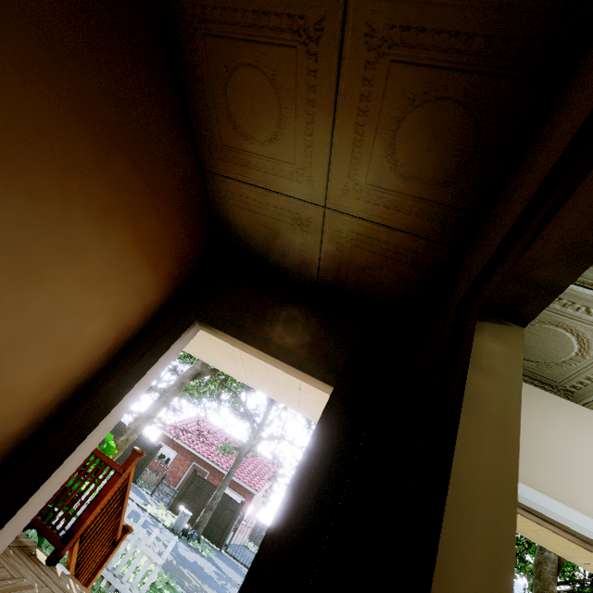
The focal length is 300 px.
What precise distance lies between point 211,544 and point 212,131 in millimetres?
22875

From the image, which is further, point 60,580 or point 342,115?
point 60,580

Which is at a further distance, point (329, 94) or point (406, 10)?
point (329, 94)

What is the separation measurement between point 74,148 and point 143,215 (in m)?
0.52

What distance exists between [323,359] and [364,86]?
5.47 feet

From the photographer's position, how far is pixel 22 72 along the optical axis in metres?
1.16

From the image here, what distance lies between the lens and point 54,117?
4.27ft

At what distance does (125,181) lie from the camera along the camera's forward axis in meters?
1.70

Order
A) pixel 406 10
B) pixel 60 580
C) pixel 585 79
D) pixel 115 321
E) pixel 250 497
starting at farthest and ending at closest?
1. pixel 250 497
2. pixel 60 580
3. pixel 115 321
4. pixel 406 10
5. pixel 585 79

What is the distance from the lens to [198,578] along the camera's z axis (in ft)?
33.9

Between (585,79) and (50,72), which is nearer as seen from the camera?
(585,79)

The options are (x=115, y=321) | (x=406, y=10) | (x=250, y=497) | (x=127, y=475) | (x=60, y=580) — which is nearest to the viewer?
(x=406, y=10)

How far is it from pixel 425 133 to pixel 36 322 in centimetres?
216

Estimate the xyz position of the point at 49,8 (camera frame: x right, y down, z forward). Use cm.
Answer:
(-97, -113, 116)

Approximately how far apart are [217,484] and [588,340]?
92.9 ft

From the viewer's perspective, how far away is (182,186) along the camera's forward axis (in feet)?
6.89

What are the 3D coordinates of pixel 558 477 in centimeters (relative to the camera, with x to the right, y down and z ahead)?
(153, 106, 174)

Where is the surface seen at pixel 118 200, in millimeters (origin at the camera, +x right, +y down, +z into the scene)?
(-1027, -552, 1707)

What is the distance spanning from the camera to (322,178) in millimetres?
1774

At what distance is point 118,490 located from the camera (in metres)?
3.51

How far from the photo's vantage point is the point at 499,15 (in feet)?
3.36

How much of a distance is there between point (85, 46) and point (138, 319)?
5.13 feet

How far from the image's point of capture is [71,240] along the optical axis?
5.12 feet
